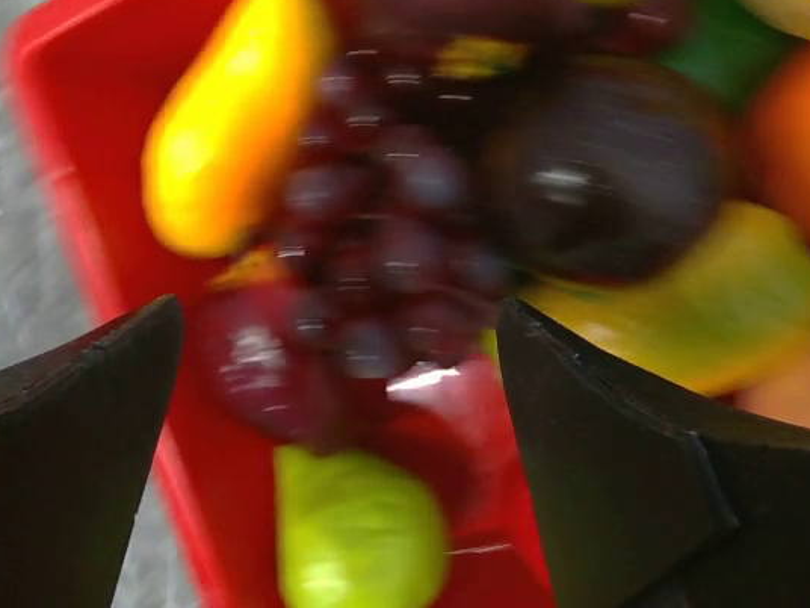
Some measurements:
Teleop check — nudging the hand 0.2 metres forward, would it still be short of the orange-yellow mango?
No.
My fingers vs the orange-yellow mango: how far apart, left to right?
0.040 metres to the left.
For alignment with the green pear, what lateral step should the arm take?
0.004 metres to the right.
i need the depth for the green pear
0.220 metres.
